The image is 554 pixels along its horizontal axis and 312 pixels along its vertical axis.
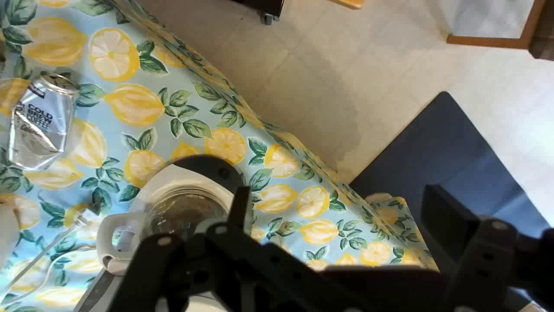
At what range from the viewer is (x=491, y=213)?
6.080 ft

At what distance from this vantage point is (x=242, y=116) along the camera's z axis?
1.912 feet

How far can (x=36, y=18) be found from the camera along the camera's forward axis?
46.1 cm

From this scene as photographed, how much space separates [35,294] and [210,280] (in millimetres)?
714

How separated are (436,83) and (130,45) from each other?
1384 mm

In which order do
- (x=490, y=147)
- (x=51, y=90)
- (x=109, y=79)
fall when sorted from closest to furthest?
(x=51, y=90), (x=109, y=79), (x=490, y=147)

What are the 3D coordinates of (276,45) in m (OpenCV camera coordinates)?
(-0.010, -0.458, 1.292)

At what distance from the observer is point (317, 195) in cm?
67.6

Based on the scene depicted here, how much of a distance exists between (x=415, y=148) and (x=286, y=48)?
820 mm

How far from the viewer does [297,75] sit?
1.350m

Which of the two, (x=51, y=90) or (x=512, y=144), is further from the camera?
(x=512, y=144)

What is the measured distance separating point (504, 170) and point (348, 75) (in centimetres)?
109.2

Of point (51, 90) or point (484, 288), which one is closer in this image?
point (484, 288)

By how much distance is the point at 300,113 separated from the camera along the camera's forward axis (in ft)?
4.647

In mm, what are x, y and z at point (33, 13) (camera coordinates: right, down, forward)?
(-354, -208, 458)

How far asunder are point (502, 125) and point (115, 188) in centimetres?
179.8

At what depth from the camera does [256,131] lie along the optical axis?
1.959 feet

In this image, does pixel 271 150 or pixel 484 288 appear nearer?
pixel 484 288

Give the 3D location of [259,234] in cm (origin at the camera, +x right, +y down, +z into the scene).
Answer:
(-4.3, 16.4, 68.2)

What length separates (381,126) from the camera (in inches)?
59.58

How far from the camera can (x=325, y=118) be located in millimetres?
1448

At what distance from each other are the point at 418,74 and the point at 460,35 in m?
0.237

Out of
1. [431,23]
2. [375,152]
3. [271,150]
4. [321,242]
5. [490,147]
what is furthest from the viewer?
[490,147]
